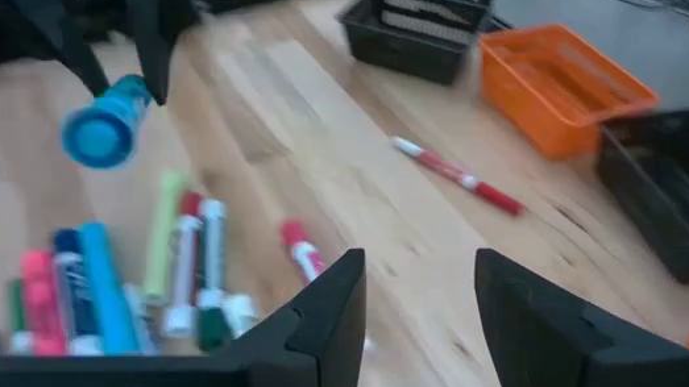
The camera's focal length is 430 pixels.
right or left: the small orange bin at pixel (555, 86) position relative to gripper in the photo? right
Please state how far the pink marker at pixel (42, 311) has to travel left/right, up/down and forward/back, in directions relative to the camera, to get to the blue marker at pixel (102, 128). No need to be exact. right: 6 inches, up: 4 inches, back: 6 inches
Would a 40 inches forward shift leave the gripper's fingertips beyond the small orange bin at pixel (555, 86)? yes
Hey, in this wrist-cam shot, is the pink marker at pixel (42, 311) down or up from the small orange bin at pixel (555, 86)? down
